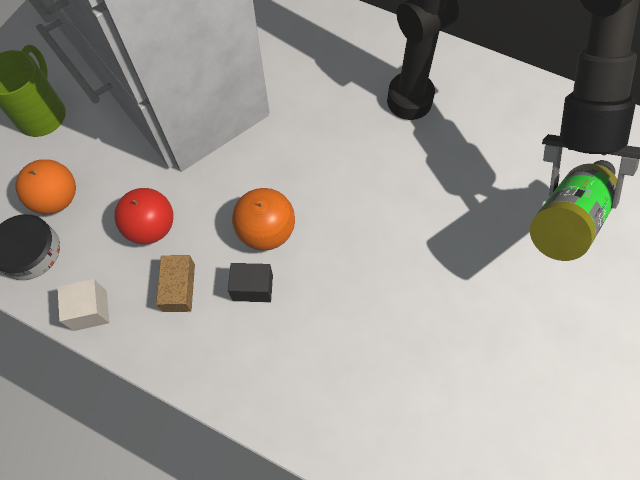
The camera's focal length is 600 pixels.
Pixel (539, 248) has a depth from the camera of 64.7 cm.
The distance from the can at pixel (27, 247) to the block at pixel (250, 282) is 30.1 cm.
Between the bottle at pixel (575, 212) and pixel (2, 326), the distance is 143.0 cm.
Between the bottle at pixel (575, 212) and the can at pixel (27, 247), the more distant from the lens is the can.
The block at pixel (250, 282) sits 74.9 cm from the camera.
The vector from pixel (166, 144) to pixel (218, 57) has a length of 15.0 cm.
